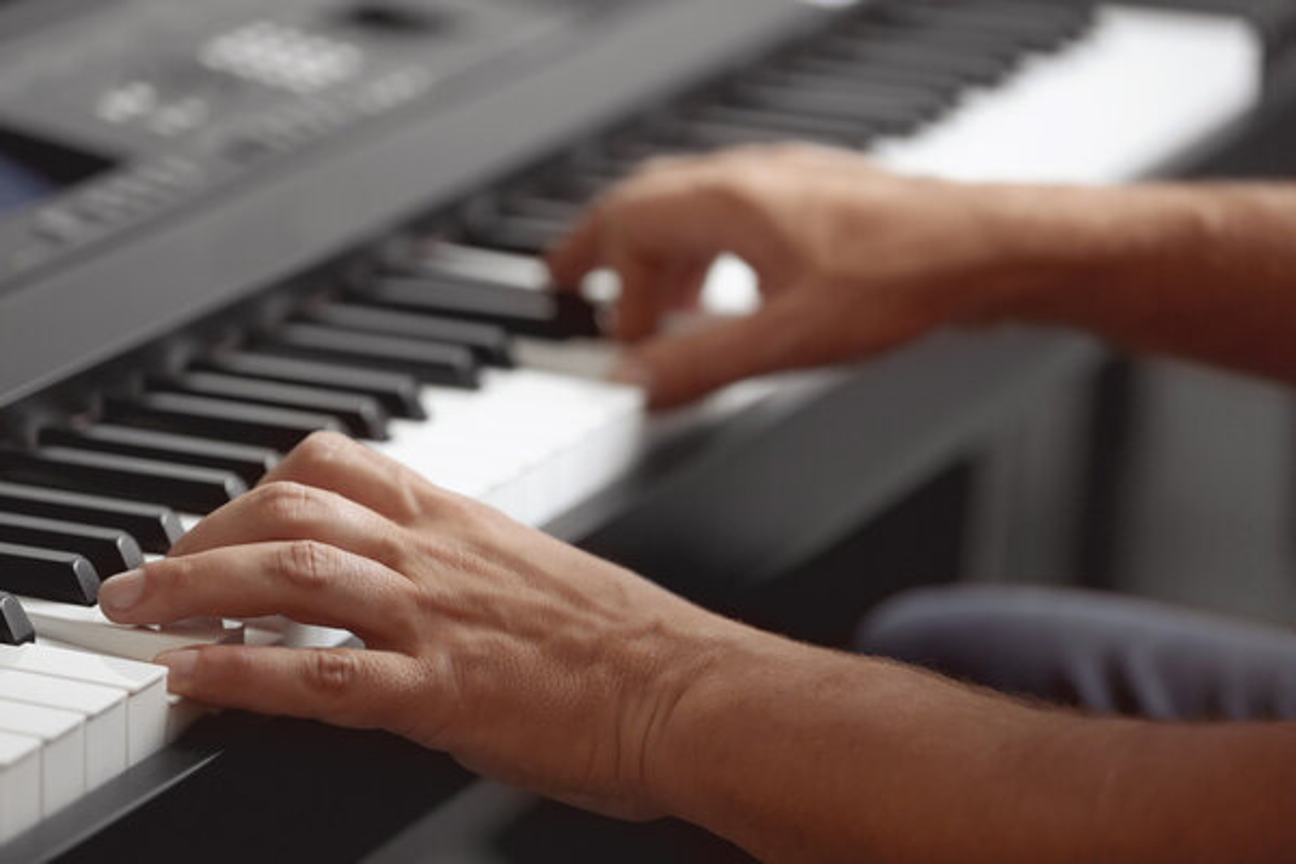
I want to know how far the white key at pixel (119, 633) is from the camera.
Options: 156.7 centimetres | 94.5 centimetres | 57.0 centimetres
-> 94.5 centimetres
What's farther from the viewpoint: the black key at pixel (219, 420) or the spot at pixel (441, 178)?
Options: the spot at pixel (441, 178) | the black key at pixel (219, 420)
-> the spot at pixel (441, 178)
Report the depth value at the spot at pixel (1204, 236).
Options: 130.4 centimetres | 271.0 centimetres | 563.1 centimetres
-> 130.4 centimetres
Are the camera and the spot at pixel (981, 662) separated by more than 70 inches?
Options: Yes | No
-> No
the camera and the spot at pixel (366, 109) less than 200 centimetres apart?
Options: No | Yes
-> Yes
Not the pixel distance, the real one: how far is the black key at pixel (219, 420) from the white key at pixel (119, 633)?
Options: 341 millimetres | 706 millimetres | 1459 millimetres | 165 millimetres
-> 165 millimetres
